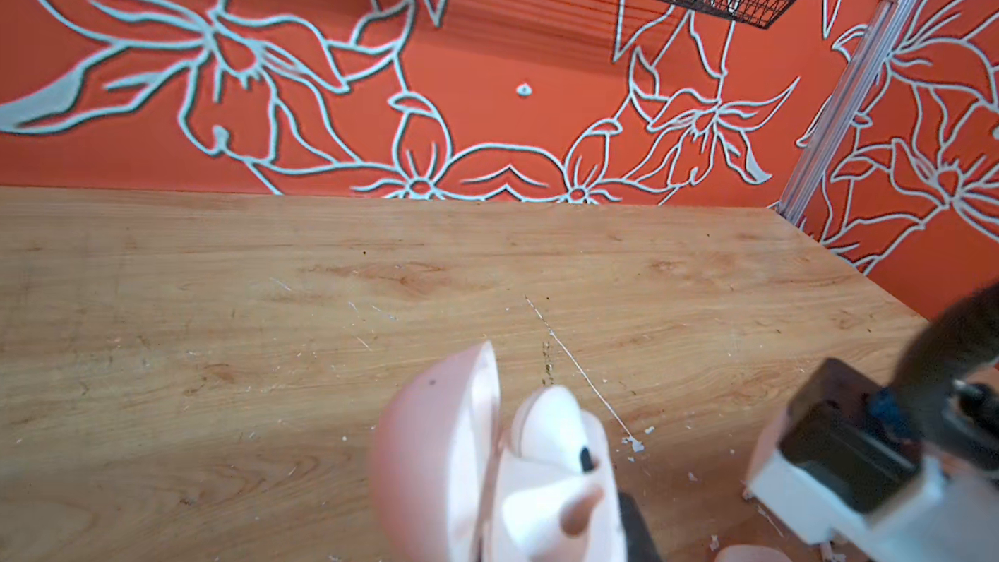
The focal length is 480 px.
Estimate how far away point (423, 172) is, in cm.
58.2
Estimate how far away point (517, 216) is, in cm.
60.7
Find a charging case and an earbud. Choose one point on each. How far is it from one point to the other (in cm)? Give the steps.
Charging case: at (506, 525), depth ≈ 7.0 cm
Earbud: at (548, 437), depth ≈ 8.1 cm
Difference across the image ≈ 1.0 cm
Depth difference = 8.1 − 7.0 = 1.1 cm
Distance = √(difference across the image² + depth difference²) = √(1.0² + 1.1²) = 1.5 cm
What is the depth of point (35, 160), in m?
0.427
